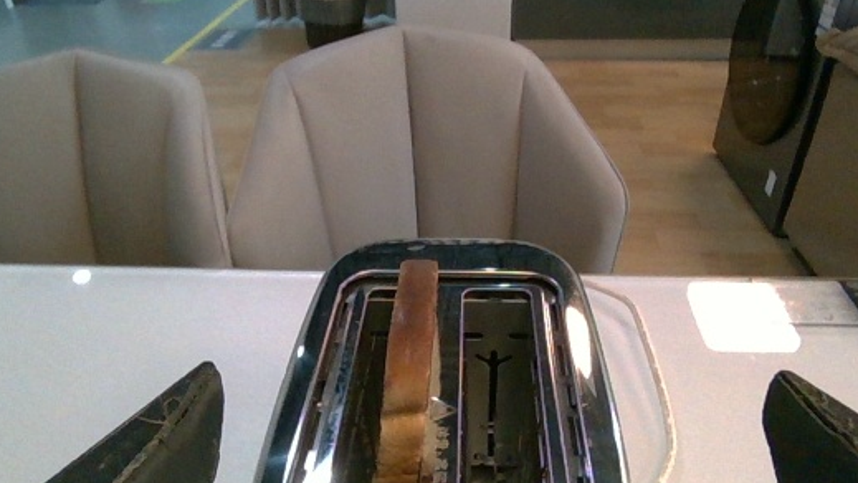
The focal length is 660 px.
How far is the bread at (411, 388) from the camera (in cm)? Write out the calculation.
True size ≈ 2.0 cm
Endpoints: (384, 386), (430, 391)
Size in the image = √((430 - 384)² + (391 - 386)²) = 46 px
Distance = focal length × true size / size in the image = 660 × 2.0 / 46 = 28.7 cm
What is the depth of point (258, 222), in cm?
78.5
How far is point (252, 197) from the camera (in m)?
0.787
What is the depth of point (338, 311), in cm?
36.2
